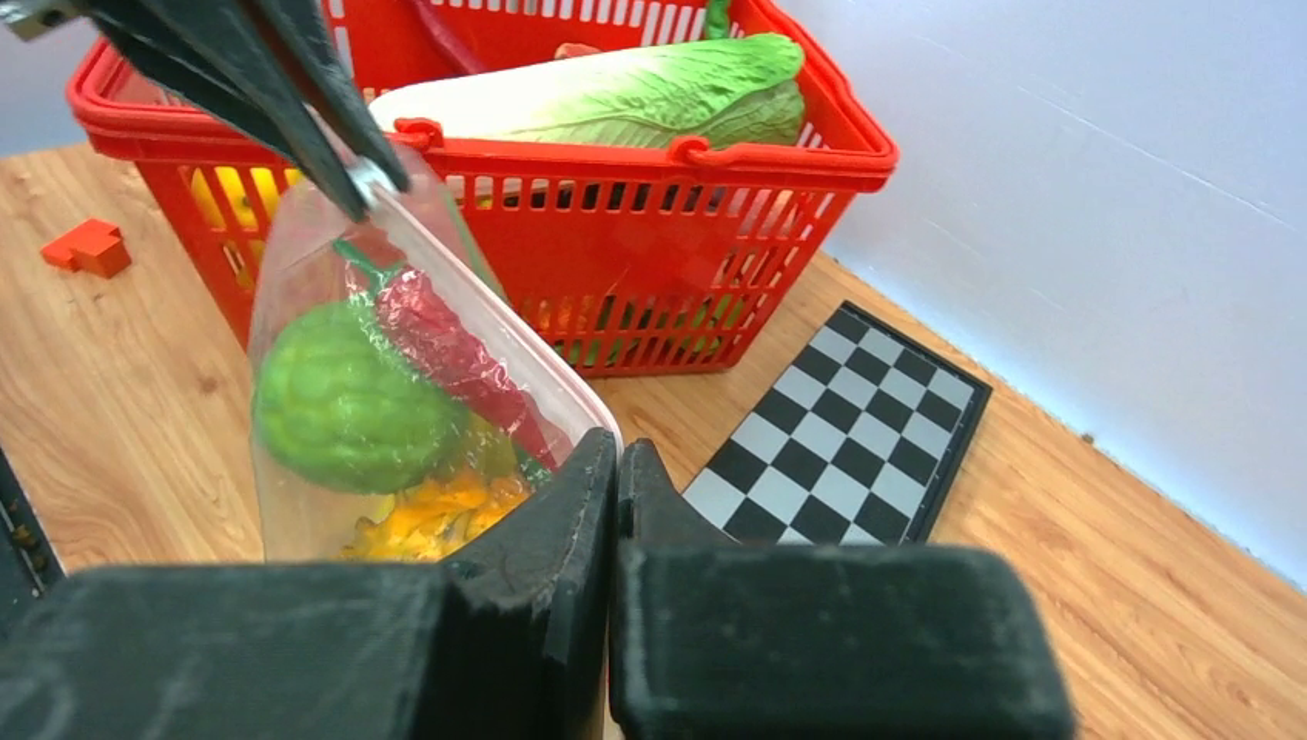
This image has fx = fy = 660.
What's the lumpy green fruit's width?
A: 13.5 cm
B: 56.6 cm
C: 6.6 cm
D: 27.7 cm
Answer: C
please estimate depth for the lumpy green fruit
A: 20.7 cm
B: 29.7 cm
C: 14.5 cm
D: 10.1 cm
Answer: A
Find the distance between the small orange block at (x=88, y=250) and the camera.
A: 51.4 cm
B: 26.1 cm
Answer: A
